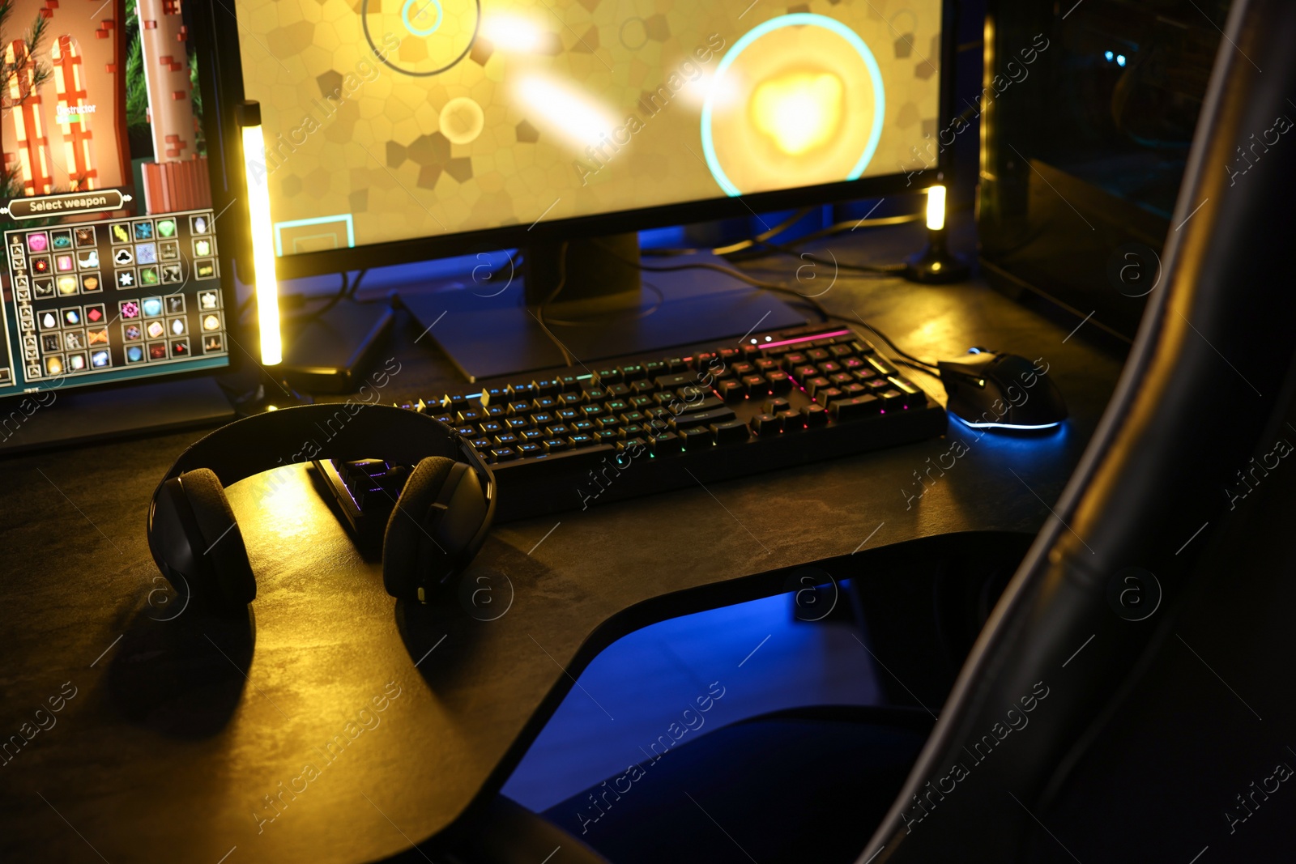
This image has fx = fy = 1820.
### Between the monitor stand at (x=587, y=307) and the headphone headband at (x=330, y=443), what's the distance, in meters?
About 0.327m.

